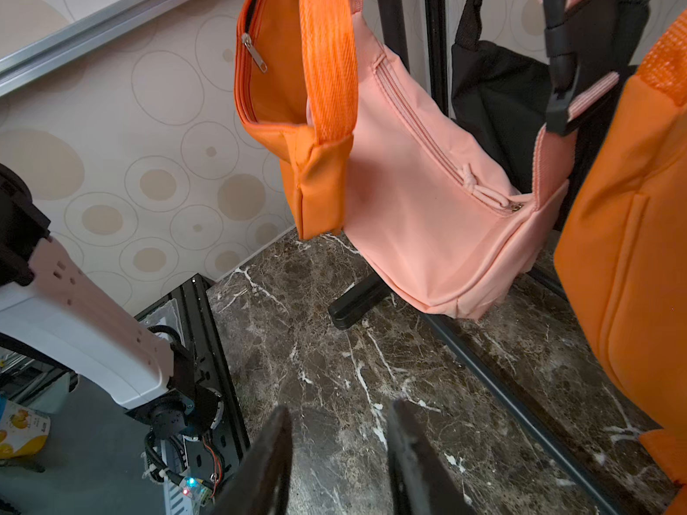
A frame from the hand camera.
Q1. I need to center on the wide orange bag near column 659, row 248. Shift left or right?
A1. right

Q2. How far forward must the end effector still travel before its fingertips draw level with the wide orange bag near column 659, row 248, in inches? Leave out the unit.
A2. 2.5

